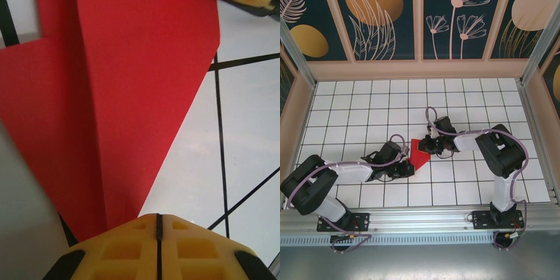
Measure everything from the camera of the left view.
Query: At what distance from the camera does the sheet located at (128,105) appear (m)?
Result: The camera is separated from the sheet located at (128,105) by 0.097 meters.
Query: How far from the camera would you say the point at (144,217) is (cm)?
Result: Looking through the camera, the point at (144,217) is about 8.5 centimeters away.
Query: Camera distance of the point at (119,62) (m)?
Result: The range from the camera to the point at (119,62) is 0.092 meters.
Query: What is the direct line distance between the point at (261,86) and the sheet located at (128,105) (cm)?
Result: Measured in 3D, the distance from the point at (261,86) to the sheet located at (128,105) is 11.9 centimeters.
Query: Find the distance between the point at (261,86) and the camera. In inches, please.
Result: The distance from the camera to the point at (261,86) is 6.5 inches.
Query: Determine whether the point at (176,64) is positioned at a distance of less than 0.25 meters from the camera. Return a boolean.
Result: true
